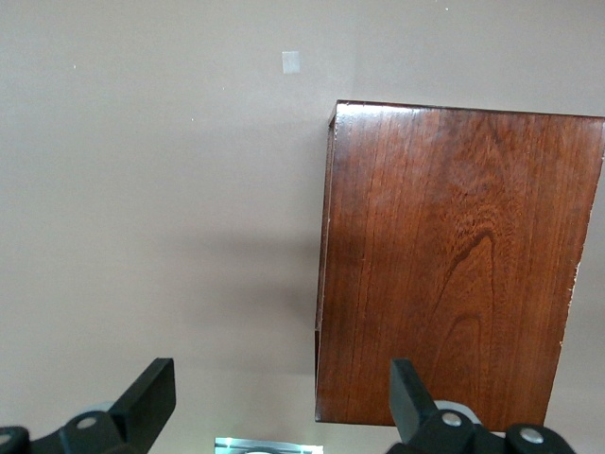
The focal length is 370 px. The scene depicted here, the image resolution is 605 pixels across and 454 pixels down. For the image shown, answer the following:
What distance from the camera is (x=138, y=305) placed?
0.60 m

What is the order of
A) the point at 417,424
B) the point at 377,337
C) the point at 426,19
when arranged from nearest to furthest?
the point at 417,424
the point at 377,337
the point at 426,19

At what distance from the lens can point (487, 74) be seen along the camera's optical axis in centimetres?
52.5

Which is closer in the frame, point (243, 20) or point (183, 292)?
point (243, 20)

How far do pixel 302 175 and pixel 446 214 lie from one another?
0.26 m

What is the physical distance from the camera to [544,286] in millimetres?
370

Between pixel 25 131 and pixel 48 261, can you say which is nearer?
pixel 25 131

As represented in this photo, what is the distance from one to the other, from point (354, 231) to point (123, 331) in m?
0.47

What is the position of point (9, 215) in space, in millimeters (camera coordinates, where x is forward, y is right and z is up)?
(574, -467, 25)

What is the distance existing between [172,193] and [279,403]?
0.40 metres

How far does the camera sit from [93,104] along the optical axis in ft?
1.76

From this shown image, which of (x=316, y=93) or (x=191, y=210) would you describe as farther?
(x=191, y=210)

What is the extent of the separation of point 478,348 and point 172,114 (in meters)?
0.51

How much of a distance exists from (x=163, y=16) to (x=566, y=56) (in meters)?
0.58

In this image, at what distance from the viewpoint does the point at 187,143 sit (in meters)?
0.55

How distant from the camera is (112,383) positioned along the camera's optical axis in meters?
0.63

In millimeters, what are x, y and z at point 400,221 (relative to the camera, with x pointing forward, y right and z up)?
(358, 93, 9)

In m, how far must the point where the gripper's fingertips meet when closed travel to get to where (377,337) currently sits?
0.24

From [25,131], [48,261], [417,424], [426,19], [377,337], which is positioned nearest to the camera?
[417,424]

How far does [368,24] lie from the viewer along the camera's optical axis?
0.51m

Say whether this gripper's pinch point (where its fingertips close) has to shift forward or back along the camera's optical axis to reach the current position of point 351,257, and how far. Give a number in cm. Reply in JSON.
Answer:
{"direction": "forward", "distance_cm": 20.2}

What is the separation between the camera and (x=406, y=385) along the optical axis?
12.5 centimetres

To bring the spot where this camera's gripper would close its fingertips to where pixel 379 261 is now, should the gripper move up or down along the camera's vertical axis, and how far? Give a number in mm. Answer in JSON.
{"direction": "up", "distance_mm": 32}

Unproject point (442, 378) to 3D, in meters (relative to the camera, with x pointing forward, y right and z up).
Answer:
(0.393, 0.148, -0.159)

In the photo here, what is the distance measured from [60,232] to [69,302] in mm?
119

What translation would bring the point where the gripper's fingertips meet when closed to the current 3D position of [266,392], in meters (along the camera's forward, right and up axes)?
(0.469, -0.058, -0.219)

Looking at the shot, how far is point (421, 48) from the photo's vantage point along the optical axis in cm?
51.8
